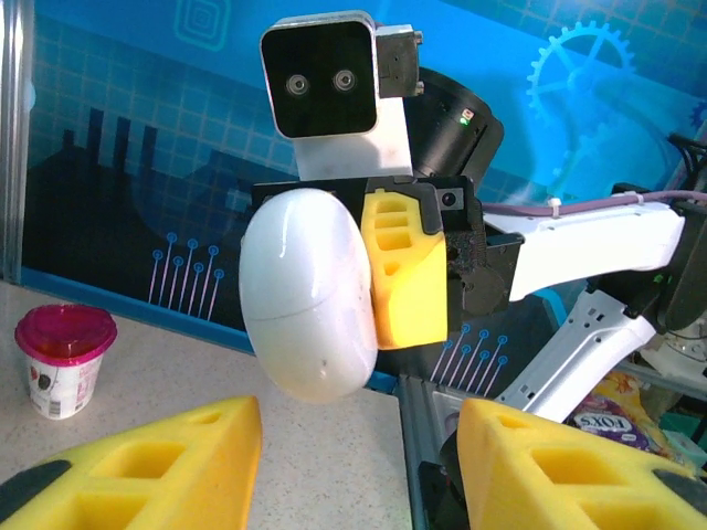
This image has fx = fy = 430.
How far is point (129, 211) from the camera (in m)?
0.72
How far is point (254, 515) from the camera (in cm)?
45.7
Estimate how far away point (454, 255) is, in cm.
18.8
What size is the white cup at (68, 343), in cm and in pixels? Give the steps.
Real size ≈ 12.5 cm
Opposite edges: (58, 304), (85, 406)
Size in the image = √((85 − 58)² + (406 − 304)²) = 106 px
